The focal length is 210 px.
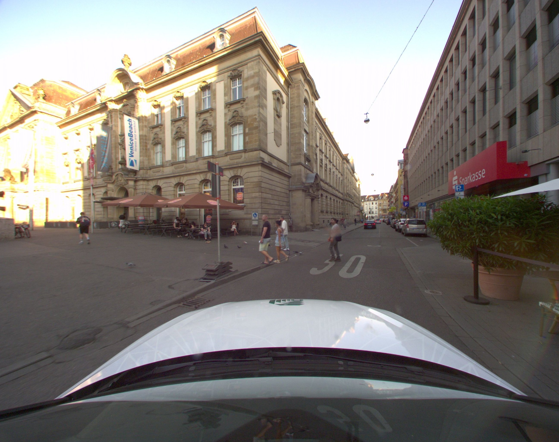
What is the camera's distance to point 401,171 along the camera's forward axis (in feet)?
214

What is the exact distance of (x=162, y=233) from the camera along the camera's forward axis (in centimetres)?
1720

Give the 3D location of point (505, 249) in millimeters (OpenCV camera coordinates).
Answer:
(3824, 509, 3597)

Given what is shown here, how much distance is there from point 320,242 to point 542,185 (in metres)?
11.9

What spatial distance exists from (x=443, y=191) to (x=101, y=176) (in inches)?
1746

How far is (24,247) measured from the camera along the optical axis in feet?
34.0

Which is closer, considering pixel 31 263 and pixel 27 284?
pixel 27 284

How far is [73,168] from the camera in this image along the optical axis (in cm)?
3279

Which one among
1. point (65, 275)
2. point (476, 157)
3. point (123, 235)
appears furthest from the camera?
point (123, 235)

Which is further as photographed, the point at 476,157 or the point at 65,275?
the point at 476,157

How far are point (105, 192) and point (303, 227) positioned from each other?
28042 millimetres

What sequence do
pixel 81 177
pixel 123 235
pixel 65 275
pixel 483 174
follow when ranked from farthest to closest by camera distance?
pixel 81 177 → pixel 123 235 → pixel 483 174 → pixel 65 275

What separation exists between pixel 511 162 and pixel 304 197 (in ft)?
53.4

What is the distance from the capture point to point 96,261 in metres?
7.43

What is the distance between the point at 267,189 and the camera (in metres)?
19.4

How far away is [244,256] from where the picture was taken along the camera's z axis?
8.75 m

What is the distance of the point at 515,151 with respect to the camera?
11576 millimetres

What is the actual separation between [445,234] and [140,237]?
17.3 m

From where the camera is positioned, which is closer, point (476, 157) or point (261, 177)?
point (476, 157)

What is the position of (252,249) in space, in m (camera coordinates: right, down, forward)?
(-1.57, 1.53, 10.77)

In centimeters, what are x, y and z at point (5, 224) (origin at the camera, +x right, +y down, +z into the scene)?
(-1686, 32, 1269)

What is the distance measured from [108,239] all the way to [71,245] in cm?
254

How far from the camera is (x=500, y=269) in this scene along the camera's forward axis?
12.5 ft
